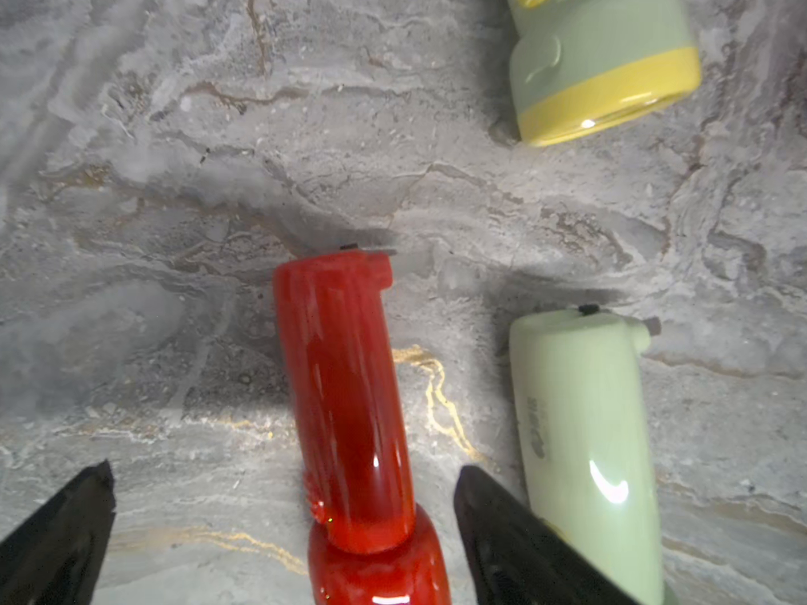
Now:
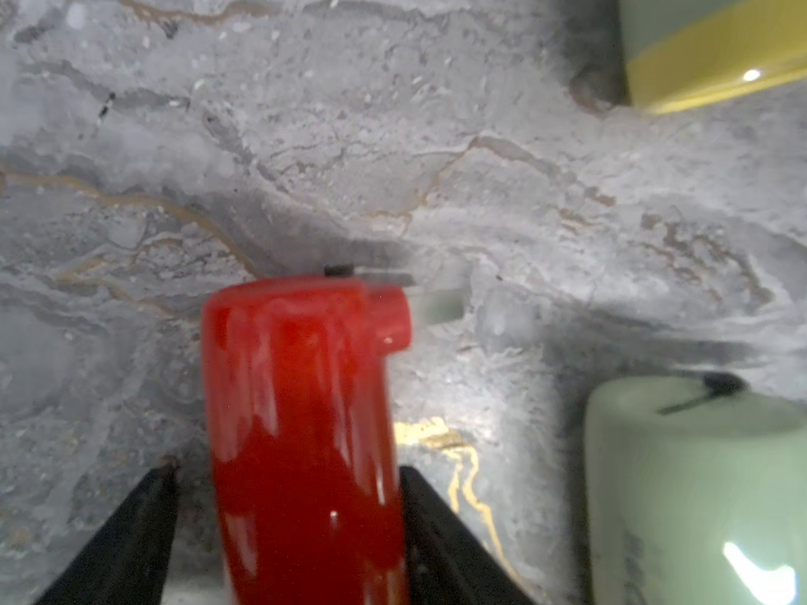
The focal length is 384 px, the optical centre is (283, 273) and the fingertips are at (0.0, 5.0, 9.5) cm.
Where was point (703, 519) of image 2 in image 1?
[565, 377]
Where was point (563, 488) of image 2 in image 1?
[501, 389]
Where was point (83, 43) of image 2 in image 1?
[190, 119]
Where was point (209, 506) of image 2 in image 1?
[272, 406]
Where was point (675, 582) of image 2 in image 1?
[553, 418]
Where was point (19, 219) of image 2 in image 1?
[151, 227]
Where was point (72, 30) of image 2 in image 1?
[184, 112]
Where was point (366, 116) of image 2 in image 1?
[362, 155]
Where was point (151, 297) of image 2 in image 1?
[232, 272]
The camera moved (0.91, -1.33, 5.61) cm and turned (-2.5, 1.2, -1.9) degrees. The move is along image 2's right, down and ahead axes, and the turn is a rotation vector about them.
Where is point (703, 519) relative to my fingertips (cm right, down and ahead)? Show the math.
Same point in image 1: (565, 377)
Lens distortion: small
Corrected for the turn = (565, 377) rotated by (2.5, -1.2, 1.9) degrees = (547, 367)
Disparity in x = 547 - 703 = -156 px
Pixels from centre = 547 - 283 = 264 px
Depth = (focal length * move right - pixels from centre * move ahead) / disparity = (384 * 0.91 - 264 * 5.61) / (-156) = (349.44 - 1481.04) / (-156) = -1131.6 / (-156) = 7.3 cm
Right of the camera ≈ 8.0 cm
Down from the camera ≈ 4.4 cm
From the fingertips = (right, down, depth) - fingertips = (8.0, 4.4, 7.3) - (0.0, 5.0, 9.5) = (8.0, -0.6, -2.2) cm
Is that point where the fingertips would close? no
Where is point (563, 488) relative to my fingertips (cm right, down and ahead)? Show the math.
Same point in image 1: (501, 389)
Lens distortion: small
Corrected for the turn = (501, 389) rotated by (2.5, -1.2, 1.9) degrees = (484, 377)
Disparity in y = 377 - 488 = -111 px
Pixels from centre = 377 - 273 = 104 px
Depth = (focal length * move down - pixels from centre * move ahead) / disparity = (384 * (-1.33) - 104 * 5.61) / (-111) = (-510.72 - 583.44) / (-111) = -1094.16 / (-111) = 9.9 cm
Right of the camera ≈ 7.3 cm
Down from the camera ≈ 5.2 cm
From the fingertips = (right, down, depth) - fingertips = (7.3, 5.2, 9.9) - (0.0, 5.0, 9.5) = (7.3, 0.2, 0.4) cm
Is that point where the fingertips would close? no
